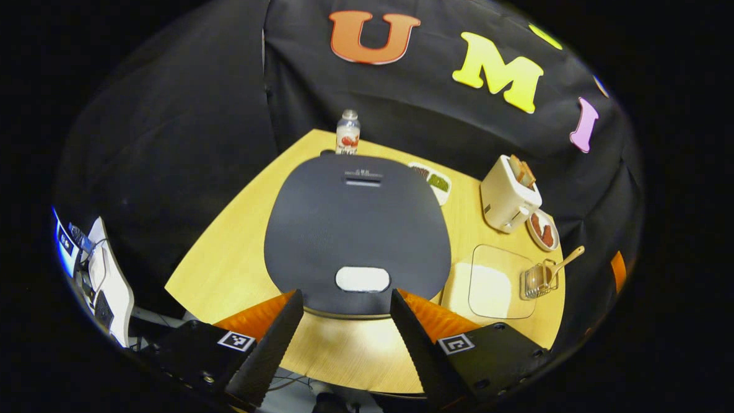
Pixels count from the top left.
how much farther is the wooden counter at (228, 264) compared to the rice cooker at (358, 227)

around 103 millimetres

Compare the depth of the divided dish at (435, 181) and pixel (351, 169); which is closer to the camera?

pixel (351, 169)

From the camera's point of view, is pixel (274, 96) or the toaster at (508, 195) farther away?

pixel (274, 96)

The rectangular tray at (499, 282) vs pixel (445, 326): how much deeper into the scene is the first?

around 249 millimetres

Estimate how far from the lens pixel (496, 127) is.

around 546 millimetres

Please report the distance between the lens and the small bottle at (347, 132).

around 433 millimetres

